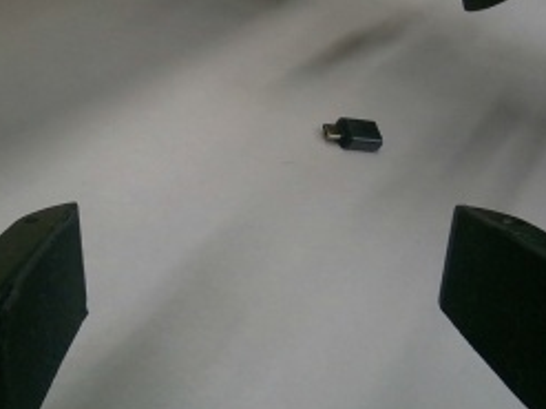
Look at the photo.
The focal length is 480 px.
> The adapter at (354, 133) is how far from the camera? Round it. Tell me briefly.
Roughly 22 cm from the viewpoint.
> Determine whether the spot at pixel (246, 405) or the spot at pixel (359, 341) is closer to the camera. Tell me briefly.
The spot at pixel (246, 405), it seems.
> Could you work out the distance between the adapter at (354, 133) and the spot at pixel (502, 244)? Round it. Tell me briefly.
Close to 15 cm.
